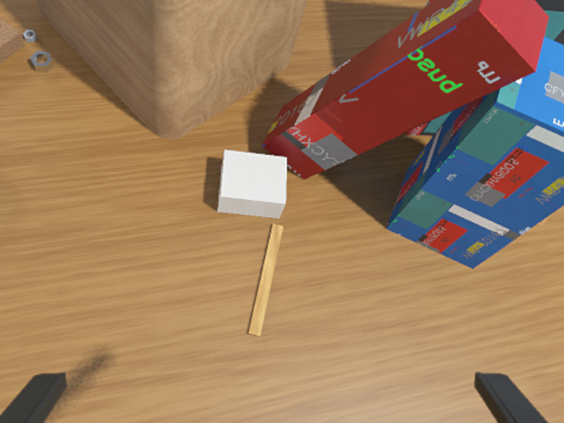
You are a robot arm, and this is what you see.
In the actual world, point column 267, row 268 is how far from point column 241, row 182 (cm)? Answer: Approx. 7.0 centimetres.
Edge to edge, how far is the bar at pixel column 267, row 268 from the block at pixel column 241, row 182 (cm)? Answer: Approx. 0.7 centimetres.
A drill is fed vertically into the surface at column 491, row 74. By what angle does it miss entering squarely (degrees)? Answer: Approx. 90 deg.
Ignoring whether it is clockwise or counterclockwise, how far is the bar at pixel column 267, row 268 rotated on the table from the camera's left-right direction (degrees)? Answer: Approx. 79 deg.
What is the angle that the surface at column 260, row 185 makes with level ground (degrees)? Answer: Approx. 0 deg.
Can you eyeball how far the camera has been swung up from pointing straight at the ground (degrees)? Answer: Approx. 28 deg.
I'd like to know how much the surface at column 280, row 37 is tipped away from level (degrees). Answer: Approx. 90 deg.
